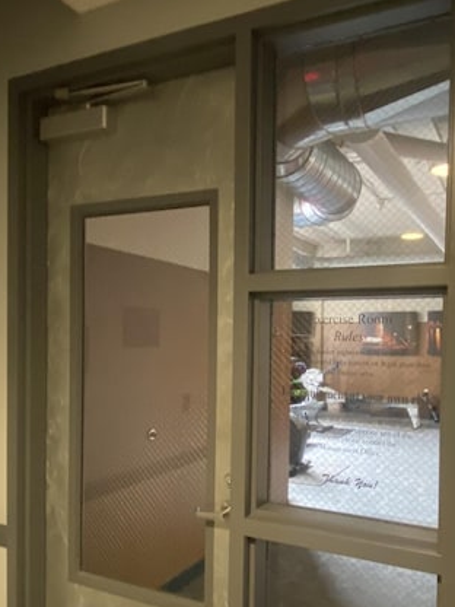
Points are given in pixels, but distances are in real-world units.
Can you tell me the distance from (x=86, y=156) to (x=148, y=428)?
3.69 feet

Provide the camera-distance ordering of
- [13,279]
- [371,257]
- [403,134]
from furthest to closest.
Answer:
1. [13,279]
2. [403,134]
3. [371,257]

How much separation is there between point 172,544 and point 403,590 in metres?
0.89

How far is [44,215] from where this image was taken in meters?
2.24

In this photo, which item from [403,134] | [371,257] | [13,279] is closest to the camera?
[371,257]

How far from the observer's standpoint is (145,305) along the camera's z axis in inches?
80.1

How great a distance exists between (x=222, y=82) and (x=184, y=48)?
0.16 metres

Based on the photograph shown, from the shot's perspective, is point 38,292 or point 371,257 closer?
point 371,257

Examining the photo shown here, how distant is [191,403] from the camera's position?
1852 mm

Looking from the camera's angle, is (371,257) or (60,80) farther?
(60,80)

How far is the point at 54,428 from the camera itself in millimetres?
2164

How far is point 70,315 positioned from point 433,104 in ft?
5.22

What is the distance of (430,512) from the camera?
53.4 inches

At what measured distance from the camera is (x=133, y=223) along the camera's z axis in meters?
2.09

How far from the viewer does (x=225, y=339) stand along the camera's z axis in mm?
1782

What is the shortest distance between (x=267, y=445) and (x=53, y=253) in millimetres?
1242

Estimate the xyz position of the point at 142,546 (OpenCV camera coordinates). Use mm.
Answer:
(-328, 983, 1936)

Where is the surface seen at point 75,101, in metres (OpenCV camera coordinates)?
(-0.58, -0.79, 2.20)

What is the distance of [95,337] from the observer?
2.12 m

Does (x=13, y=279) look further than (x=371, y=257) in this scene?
Yes

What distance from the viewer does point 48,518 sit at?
84.5 inches

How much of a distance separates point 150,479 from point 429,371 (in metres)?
1.19

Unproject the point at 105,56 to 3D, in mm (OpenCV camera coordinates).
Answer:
(-417, -885, 1999)
